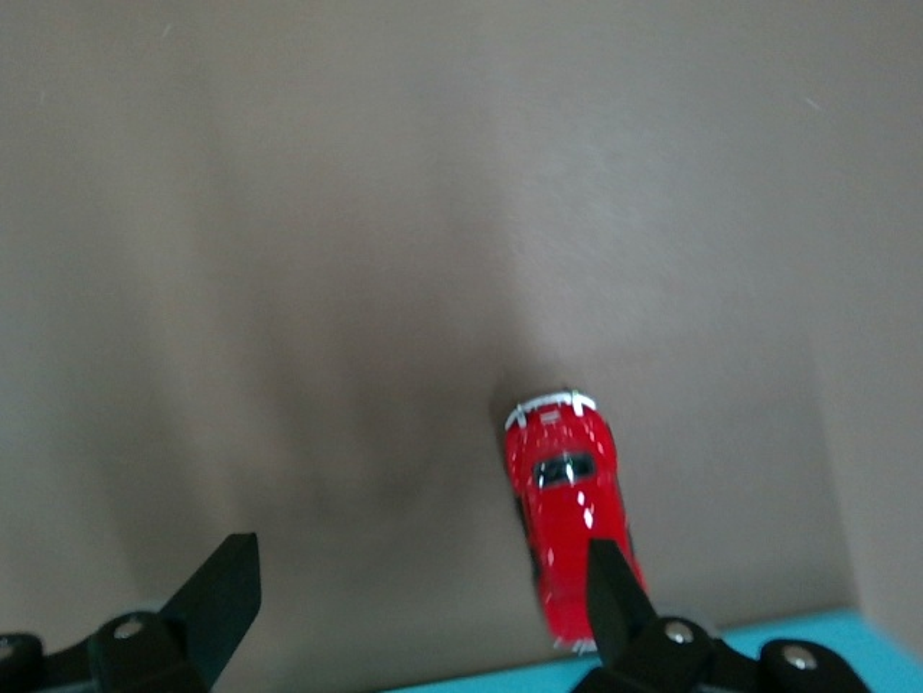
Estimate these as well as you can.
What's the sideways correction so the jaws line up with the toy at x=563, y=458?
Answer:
5.0 cm to the right or so.
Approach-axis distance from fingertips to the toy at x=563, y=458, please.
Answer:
Looks like 5.5 cm.
